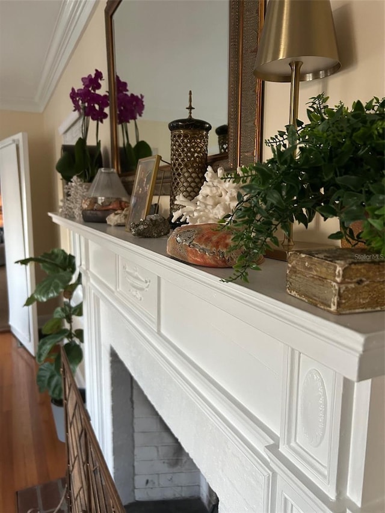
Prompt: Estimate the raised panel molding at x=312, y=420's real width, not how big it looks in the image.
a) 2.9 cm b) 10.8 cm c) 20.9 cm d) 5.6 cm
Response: b

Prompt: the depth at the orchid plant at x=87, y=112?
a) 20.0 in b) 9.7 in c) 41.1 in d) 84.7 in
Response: d

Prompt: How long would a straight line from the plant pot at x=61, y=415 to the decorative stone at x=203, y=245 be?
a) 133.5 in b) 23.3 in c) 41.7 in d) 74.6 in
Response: d

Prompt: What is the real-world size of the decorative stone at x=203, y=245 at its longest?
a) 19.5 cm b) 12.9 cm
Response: a

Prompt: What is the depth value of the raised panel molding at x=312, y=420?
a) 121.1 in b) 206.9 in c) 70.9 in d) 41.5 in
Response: d

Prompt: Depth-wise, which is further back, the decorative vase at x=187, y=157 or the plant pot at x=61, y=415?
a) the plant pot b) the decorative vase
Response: a

